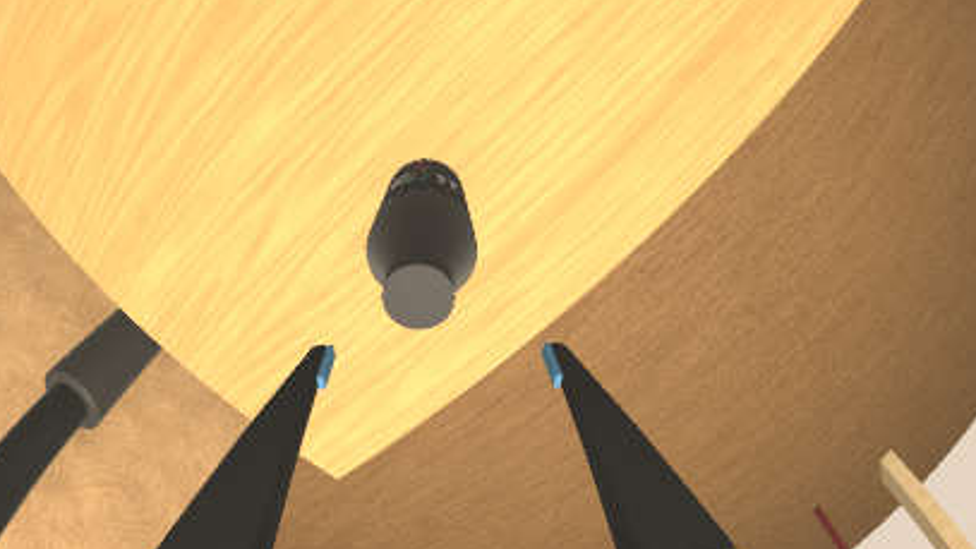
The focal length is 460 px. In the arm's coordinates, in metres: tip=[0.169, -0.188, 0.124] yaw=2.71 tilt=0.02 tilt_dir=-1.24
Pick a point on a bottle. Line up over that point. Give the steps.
Bottle: pixel (423, 233)
Spot straight below the gripper: (438, 306)
Error right in the picture ~ -0.007 m
Error up in the picture ~ 0.022 m
Picture right, in the arm's axes = (cos(yaw), sin(yaw)) = (cos(2.71), sin(2.71)) = (-0.908, 0.418)
Picture up, in the arm's axes = (-sin(yaw), cos(yaw)) = (-0.418, -0.908)
Move = error right * picture right + error up * picture up = -0.007 * (-0.908, 0.418) + 0.022 * (-0.418, -0.908) = (-0.003, -0.023) m
New position = tip + move = (0.169, -0.188) + (-0.003, -0.023) = (0.166, -0.211) m
Length of the move = sqrt((-0.003)**2 + (-0.023)**2) = 0.023 m
Lined up before moving (within 0.02 m)? 0.023 >= 0.02, so no
